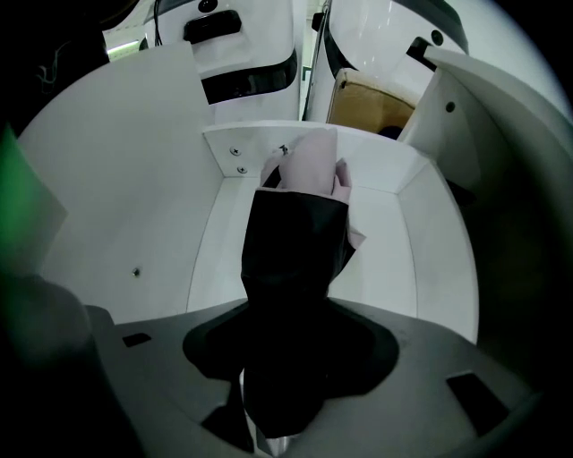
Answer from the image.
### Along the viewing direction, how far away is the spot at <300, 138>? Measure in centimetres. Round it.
~12 centimetres

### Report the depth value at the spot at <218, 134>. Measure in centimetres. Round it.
~11 centimetres

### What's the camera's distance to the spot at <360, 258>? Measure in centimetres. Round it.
~14 centimetres

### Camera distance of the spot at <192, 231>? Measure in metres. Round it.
~0.13 metres

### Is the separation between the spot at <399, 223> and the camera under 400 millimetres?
Yes

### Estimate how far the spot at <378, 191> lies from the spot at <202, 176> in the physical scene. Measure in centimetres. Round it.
~23 centimetres

